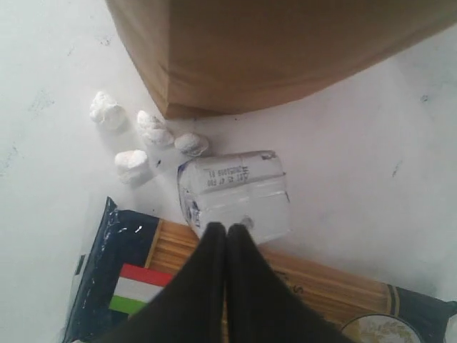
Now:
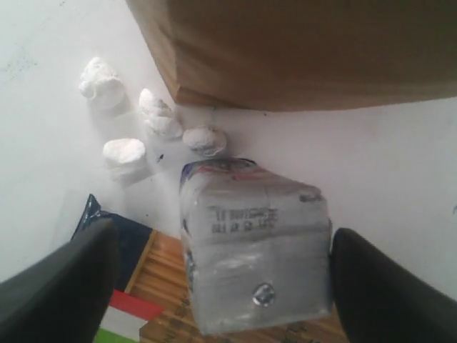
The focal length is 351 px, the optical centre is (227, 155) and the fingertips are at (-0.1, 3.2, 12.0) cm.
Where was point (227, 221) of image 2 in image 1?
[216, 177]
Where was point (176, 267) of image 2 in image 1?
[183, 244]
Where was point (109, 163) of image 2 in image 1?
[120, 169]
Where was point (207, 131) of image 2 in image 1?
[192, 136]
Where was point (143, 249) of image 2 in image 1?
[155, 233]
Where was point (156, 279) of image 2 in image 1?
[168, 255]
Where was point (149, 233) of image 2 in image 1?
[157, 221]
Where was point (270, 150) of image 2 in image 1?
[243, 145]
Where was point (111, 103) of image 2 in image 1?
[116, 124]
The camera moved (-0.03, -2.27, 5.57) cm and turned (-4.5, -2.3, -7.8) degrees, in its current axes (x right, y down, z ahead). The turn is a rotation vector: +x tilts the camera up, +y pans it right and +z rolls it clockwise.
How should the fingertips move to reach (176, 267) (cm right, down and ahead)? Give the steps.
In image 1: (183, 244)
Lens distortion: small
Without the rotation = (183, 244) rotated by (4.5, 2.3, 7.8) degrees = (188, 209)
Parallax in y = 209 - 267 = -58 px
Pixels from centre = 209 - 155 = 54 px
Depth = (focal length * move down - pixels from centre * move ahead) / parallax = (351 * (-2.27) - 54 * 5.57) / (-58) = (-796.77 - 300.78) / (-58) = -1097.55 / (-58) = 18.9 cm
Right of the camera = (x - centre x) * depth / focal length = (176 - 227) * 18.9 / 351 = -2.7 cm
Down from the camera = (y - centre y) * depth / focal length = (267 - 155) * 18.9 / 351 = 6.0 cm
Offset = (right, down, depth) - fingertips = (-2.7, 6.0, 18.9) - (-0.1, 3.2, 12.0) = (-2.6, 2.8, 6.9) cm
If I closed now, would that point be between the fingertips? no
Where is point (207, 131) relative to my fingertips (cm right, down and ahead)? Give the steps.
In image 1: (192, 136)
Lens distortion: small
Without the rotation = (192, 136) rotated by (4.5, 2.3, 7.8) degrees = (211, 105)
Parallax in y = 105 - 131 = -26 px
Pixels from centre = 105 - 155 = -50 px
Depth = (focal length * move down - pixels from centre * move ahead) / parallax = (351 * (-2.27) - (-50) * 5.57) / (-26) = (-796.77 - (-278.5)) / (-26) = -518.27 / (-26) = 19.9 cm
Right of the camera = (x - centre x) * depth / focal length = (207 - 227) * 19.9 / 351 = -1.1 cm
Down from the camera = (y - centre y) * depth / focal length = (131 - 155) * 19.9 / 351 = -1.4 cm
Offset = (right, down, depth) - fingertips = (-1.1, -1.4, 19.9) - (-0.1, 3.2, 12.0) = (-1.0, -4.6, 7.9) cm
If I closed now, would that point be between the fingertips? no
